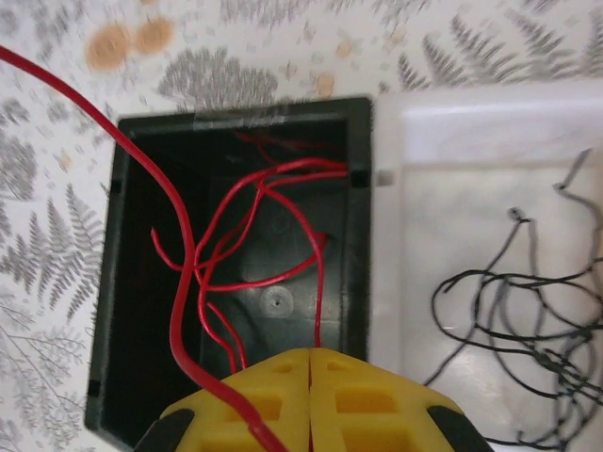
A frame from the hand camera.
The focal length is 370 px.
1. Length of the straight line joining pixel (251,113) and pixel (306,342)?
A. 26.7 cm
B. 13.0 cm
B
2. Length of the straight line joining pixel (279,19) and pixel (12,97)?
A. 23.3 cm
B. 12.6 cm
A
3. Length of the straight line joining pixel (493,48) and pixel (145,172)?
A. 20.8 cm
B. 11.4 cm
A
4. Pixel (306,342): less than 9 cm from camera?
A. Yes
B. No
B
5. Is pixel (251,113) farther from the camera than pixel (493,48)?
A. Yes
B. No
B
6. Who's farther from the camera here, pixel (233,83) or pixel (145,172)?
A. pixel (145,172)
B. pixel (233,83)
B
